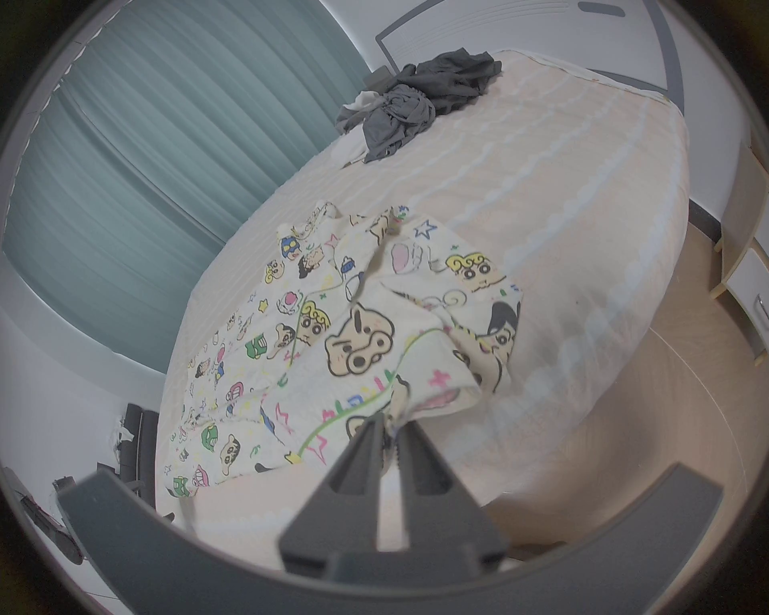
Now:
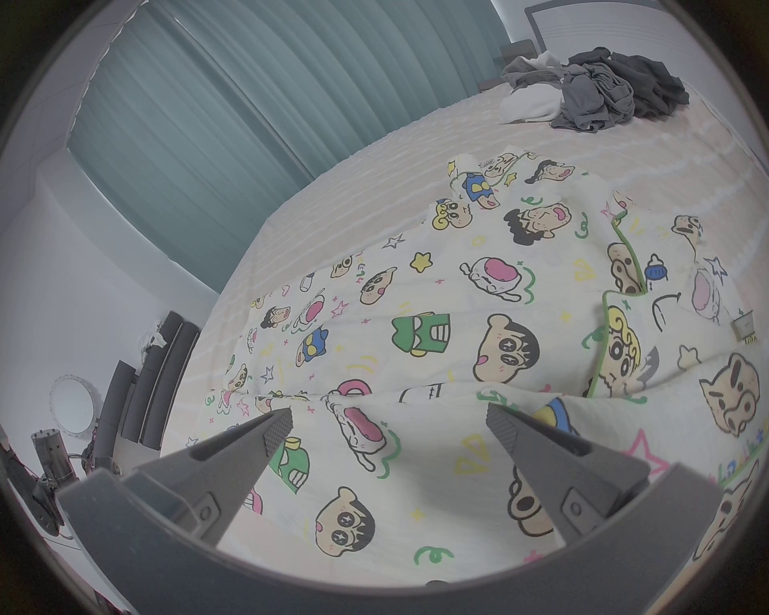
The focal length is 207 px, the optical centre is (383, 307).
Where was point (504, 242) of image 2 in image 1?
[295, 280]
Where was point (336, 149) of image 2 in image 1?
[238, 213]
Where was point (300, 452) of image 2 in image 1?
[214, 428]
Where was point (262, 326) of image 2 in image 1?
[196, 377]
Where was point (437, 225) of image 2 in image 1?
[267, 280]
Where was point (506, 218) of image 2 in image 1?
[298, 263]
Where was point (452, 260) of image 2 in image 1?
[274, 300]
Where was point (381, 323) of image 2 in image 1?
[243, 348]
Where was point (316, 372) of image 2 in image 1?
[221, 386]
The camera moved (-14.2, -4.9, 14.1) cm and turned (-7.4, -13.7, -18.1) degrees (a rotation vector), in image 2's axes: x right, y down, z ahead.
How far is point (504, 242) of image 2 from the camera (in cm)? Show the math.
Same point in image 1: (295, 280)
Lens distortion: too large to triangulate
Depth ≈ 16.4 cm
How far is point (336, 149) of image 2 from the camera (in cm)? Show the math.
Same point in image 1: (238, 213)
Lens distortion: too large to triangulate
Depth ≈ 113.2 cm
